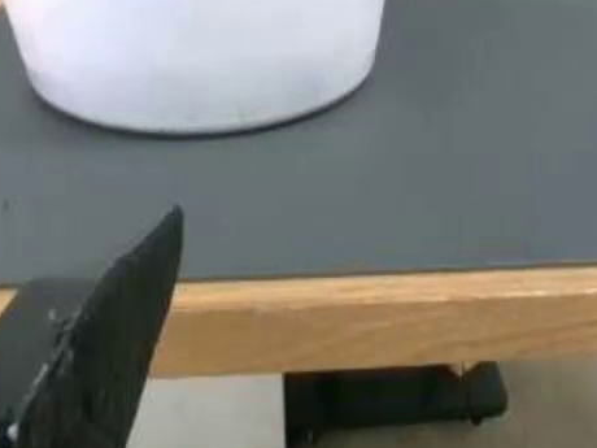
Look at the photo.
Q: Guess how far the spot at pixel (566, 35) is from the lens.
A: 0.436 metres
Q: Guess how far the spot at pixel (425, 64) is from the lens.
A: 0.389 metres
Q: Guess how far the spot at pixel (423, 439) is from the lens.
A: 1.234 metres
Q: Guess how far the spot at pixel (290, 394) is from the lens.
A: 1.256 metres
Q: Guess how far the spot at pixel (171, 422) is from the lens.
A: 1.151 metres
